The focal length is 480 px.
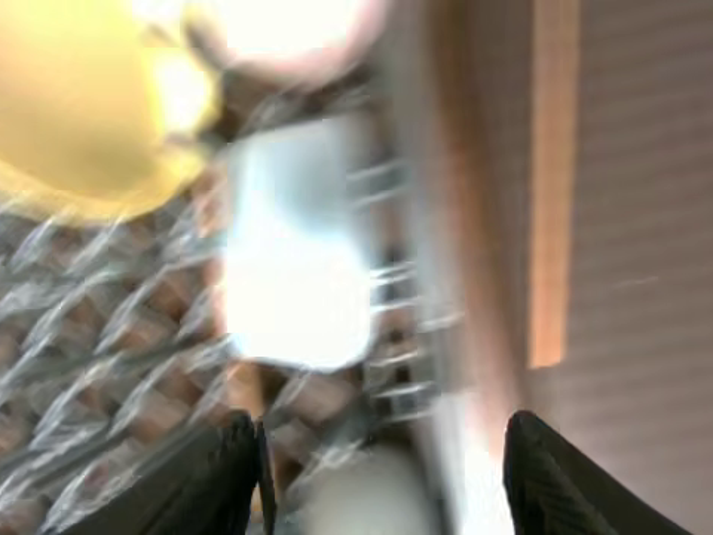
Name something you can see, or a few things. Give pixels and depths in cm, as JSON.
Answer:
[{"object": "plate", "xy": [28, 89], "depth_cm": 23.5}]

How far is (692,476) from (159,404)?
335 millimetres

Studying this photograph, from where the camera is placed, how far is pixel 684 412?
0.285 m

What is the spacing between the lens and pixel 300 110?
30.9 cm

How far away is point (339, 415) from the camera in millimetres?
299

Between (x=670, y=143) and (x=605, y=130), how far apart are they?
0.040m

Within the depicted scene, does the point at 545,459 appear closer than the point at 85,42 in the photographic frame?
Yes

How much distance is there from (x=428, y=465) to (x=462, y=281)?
0.114 metres

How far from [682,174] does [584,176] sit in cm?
5.9

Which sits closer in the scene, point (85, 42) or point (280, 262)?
point (280, 262)

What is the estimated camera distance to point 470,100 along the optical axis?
0.300 m

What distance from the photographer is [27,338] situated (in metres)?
0.318

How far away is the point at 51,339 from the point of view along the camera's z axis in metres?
0.317

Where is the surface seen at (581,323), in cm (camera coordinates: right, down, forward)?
(13.9, 3.4, 29.2)

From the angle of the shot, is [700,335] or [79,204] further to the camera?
[700,335]

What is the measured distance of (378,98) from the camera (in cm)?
30.5

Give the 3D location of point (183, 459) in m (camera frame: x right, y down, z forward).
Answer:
(-0.025, 0.028, 0.071)

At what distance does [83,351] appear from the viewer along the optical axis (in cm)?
31.5
